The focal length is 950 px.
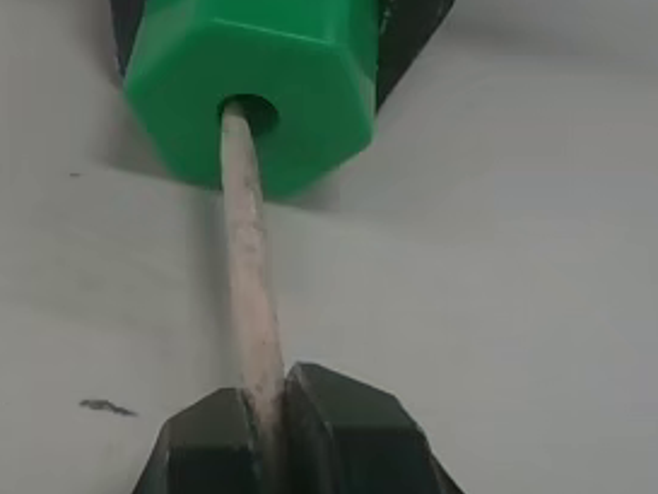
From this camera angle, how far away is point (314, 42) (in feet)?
0.361

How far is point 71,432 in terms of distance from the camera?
10.4cm

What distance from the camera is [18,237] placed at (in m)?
0.118

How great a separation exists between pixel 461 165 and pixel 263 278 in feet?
0.168

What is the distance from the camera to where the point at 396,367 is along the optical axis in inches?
4.78

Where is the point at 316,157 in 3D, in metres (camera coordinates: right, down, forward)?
(-0.002, -0.011, 0.122)

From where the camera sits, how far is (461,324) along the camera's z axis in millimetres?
128

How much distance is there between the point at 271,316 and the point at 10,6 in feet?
0.238

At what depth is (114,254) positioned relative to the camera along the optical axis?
0.120 meters

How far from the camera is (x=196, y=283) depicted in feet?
0.396

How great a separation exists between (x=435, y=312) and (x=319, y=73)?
0.036 metres

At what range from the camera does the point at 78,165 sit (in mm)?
128

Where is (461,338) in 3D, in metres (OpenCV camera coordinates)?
(0.017, 0.012, 0.127)

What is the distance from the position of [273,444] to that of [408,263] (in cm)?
4.6

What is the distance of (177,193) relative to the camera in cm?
12.9

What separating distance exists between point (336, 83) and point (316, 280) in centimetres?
2.7

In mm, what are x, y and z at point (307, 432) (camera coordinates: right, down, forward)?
(-2, 17, 85)
